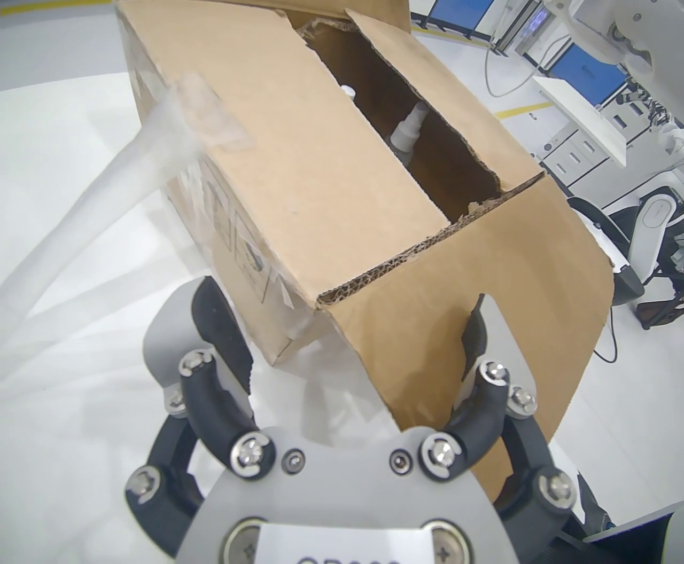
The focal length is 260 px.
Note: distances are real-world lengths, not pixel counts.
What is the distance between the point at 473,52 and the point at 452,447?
4757 millimetres

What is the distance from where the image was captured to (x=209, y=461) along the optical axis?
192mm

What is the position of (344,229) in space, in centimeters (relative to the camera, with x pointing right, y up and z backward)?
(-0.2, 2.6, -12.5)

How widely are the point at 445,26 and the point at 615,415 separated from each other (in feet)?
14.363

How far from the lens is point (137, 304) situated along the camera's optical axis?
21.5cm

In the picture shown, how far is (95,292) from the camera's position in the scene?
207 millimetres

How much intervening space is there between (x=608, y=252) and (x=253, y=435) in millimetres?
1955

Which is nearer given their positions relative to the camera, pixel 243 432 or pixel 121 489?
pixel 243 432

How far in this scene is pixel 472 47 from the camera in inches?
130.18

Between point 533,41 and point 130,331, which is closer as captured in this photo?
point 130,331

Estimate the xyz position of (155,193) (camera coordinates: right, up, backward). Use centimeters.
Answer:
(-20.7, 9.5, -26.2)

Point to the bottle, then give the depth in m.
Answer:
(410, 125), 0.258 m

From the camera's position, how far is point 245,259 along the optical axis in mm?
146

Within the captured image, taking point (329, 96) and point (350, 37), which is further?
point (350, 37)

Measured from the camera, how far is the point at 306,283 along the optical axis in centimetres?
10.6

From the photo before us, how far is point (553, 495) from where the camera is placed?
59 millimetres

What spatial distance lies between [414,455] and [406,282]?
0.256 feet

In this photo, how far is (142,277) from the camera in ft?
0.741
